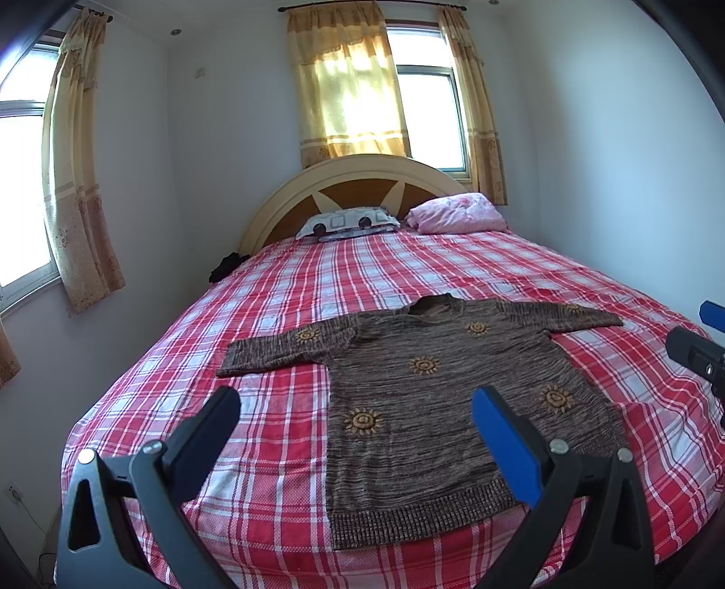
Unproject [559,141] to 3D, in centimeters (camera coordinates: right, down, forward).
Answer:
(162.1, -130.9, 142.0)

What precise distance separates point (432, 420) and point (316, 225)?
4.809 feet

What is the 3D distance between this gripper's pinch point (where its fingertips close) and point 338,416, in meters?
0.270

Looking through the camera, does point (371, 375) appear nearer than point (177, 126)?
Yes

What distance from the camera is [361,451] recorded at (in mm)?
313

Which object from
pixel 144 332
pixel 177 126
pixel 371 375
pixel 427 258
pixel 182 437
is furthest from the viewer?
pixel 177 126

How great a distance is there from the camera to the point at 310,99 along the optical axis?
1.576 m

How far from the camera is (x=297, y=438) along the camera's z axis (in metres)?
0.348

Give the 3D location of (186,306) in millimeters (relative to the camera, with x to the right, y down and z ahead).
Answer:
(-1300, -8, 1873)

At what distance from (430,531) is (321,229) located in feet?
5.248

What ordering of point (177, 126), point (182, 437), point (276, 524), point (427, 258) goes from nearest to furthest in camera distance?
point (182, 437)
point (276, 524)
point (427, 258)
point (177, 126)

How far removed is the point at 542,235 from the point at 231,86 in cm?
292.5

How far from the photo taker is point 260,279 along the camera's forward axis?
110.7 centimetres

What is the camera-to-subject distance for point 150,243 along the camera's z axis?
1.471 meters

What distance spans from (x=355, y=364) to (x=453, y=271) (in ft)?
1.853

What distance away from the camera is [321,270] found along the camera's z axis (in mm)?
1099

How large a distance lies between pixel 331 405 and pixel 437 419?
0.515 feet

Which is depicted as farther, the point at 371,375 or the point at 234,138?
the point at 234,138

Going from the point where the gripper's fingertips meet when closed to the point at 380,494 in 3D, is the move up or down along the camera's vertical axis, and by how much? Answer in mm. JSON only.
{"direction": "down", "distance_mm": 170}

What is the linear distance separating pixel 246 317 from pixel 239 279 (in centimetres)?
48.9

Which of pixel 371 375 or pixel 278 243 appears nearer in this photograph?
pixel 371 375

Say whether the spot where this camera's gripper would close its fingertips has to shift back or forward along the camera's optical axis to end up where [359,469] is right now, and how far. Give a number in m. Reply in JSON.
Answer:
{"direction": "forward", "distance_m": 0.157}

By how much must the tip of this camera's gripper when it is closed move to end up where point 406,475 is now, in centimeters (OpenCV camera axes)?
(6.1, 15.7, 14.0)

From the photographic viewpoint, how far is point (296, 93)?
5.176 ft

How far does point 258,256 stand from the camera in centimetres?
159.5

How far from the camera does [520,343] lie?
0.430 meters

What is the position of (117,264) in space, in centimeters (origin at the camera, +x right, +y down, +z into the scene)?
(-129.9, -23.9, 109.2)
